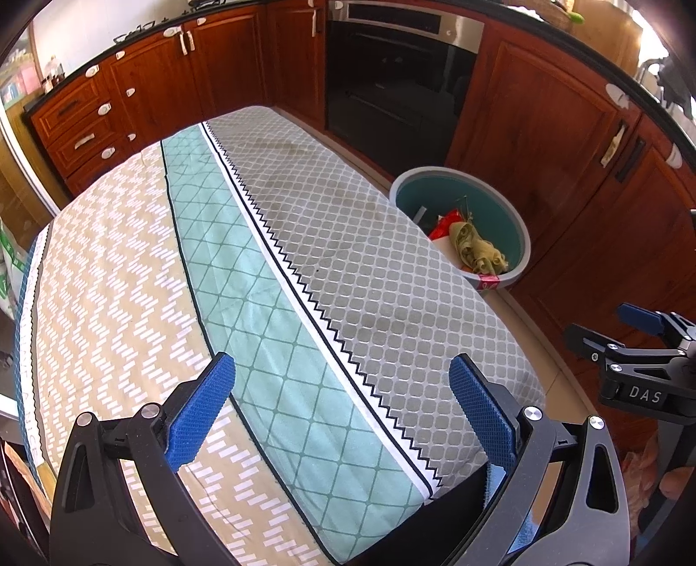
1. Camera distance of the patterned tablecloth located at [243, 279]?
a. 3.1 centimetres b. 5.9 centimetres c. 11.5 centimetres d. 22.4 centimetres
d
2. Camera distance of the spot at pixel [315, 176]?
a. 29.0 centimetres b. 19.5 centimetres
a
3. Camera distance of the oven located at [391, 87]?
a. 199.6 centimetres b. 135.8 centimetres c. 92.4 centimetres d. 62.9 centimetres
d
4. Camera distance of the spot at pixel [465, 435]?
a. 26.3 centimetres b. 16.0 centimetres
b
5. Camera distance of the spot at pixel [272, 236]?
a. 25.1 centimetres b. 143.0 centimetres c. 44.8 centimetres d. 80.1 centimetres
a
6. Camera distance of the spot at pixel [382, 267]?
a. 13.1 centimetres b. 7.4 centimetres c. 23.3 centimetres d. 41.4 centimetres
c
